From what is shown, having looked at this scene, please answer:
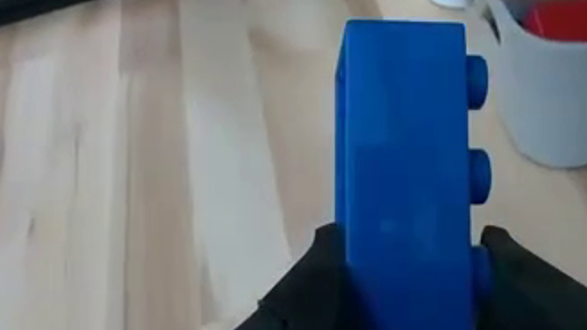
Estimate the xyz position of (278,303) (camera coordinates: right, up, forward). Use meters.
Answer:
(-0.002, -0.018, 0.075)

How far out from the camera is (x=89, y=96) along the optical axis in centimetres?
38.2

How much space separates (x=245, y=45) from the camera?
0.379 metres

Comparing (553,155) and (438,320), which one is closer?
(438,320)

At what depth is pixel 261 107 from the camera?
0.339 meters

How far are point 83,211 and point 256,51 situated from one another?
0.141 meters

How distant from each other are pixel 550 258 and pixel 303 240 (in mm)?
110

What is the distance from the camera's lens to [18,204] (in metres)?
0.333

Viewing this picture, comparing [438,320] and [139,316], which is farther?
[139,316]

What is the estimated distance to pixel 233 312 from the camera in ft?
0.848

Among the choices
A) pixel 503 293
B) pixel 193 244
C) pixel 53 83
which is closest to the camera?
pixel 503 293

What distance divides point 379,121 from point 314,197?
20.0cm

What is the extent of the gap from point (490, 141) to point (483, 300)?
0.211m

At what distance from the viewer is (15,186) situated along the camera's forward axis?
34.4cm

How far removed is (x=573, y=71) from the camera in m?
0.209

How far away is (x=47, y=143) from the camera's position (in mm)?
362

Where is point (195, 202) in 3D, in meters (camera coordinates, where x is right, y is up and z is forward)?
(-0.049, -0.019, 0.304)
